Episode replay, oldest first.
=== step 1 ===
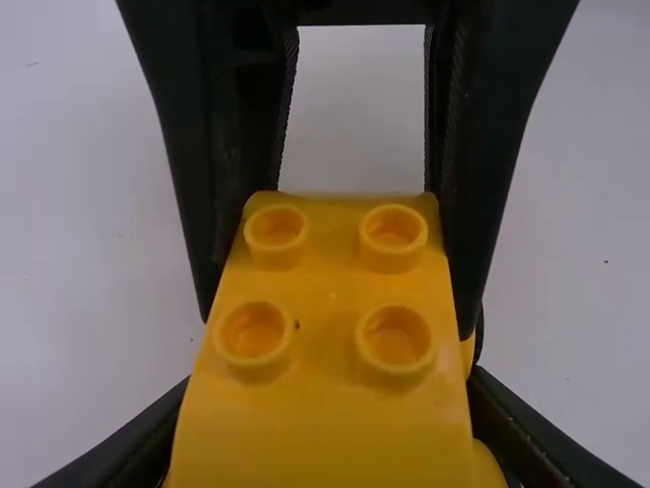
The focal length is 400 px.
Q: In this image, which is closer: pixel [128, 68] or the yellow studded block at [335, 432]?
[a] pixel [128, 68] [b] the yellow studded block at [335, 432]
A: b
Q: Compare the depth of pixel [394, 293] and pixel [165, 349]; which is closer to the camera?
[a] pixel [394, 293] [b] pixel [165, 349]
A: a
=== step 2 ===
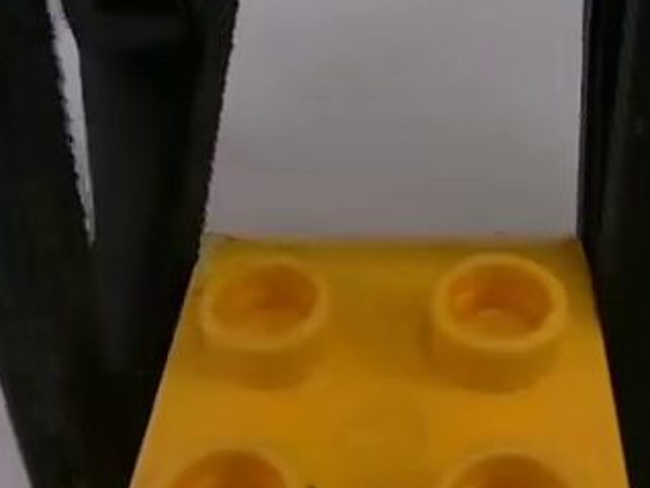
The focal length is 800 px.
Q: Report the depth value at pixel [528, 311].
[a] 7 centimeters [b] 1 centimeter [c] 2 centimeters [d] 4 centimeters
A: a
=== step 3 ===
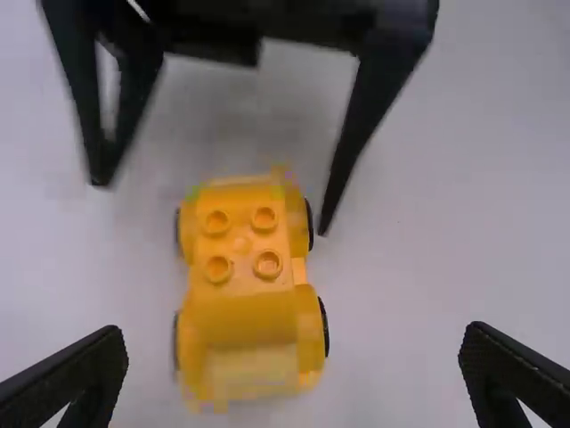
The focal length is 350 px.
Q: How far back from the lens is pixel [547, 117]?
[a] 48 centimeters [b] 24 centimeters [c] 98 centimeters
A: b
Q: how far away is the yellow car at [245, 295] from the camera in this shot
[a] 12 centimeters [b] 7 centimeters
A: a
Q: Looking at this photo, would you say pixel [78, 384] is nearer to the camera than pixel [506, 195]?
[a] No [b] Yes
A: b
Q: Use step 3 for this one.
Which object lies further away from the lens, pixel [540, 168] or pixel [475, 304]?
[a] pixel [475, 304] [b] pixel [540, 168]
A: b
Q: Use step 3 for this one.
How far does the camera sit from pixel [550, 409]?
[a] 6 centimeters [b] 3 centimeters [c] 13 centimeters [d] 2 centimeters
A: a
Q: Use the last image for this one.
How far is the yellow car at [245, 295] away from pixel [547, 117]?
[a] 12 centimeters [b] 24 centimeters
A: b
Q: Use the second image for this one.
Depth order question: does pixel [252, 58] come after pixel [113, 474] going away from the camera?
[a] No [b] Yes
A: b
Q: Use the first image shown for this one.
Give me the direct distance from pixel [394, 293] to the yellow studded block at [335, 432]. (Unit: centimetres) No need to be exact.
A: 2 centimeters
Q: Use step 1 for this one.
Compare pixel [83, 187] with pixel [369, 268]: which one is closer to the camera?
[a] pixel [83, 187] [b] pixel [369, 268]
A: b
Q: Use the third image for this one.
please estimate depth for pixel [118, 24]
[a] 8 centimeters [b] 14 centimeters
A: b
